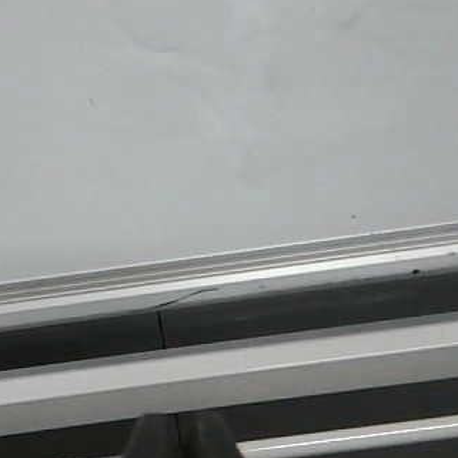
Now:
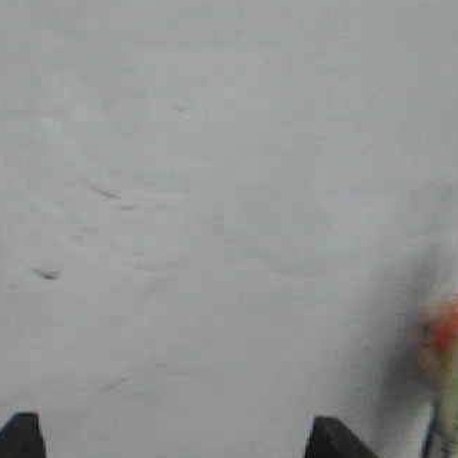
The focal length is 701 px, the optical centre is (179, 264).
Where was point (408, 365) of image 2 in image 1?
out of view
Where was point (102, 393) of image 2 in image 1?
[339, 34]
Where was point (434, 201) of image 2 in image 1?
out of view
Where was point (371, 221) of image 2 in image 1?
out of view
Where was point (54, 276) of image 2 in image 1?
out of view
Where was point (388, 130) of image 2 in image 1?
out of view
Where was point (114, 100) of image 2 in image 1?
out of view
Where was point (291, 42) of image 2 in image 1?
out of view
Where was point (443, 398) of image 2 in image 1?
out of view
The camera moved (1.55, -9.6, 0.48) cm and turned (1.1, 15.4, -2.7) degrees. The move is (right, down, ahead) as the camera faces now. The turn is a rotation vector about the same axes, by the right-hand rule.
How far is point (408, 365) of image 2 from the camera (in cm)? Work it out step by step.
Match in image 1: out of view, so can't triangulate
Depth by eye ≈ 22.7 cm
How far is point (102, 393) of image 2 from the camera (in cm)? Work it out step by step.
Match in image 1: (339, 34)
Lens distortion: small
With the camera's turn undone = (339, 34) rotated by (-1.1, -15.4, 2.7) degrees = (158, 58)
Shift in y = 58 - 393 = -335 px
Pixels from centre = 58 - 264 = -206 px
Depth = (focal length × move down - pixels from centre × move ahead) / shift = (701 × (-9.6) - (-206) × 0.48) / (-335) = (-6729.6 - (-98.88)) / (-335) = -6630.72 / (-335) = 19.8 cm
